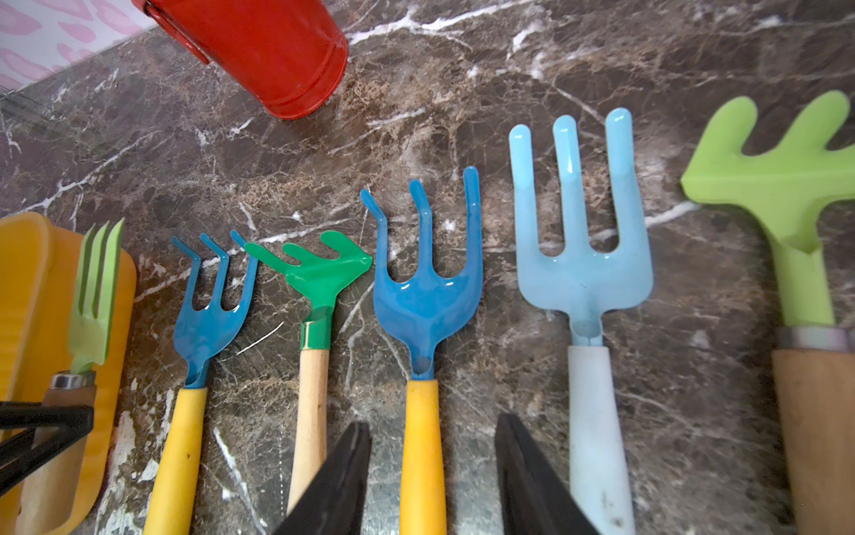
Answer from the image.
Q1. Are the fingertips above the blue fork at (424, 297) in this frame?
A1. No.

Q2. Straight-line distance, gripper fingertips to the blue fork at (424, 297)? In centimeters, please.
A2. 9.3 centimeters.

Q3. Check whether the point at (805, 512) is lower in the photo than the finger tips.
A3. Yes.

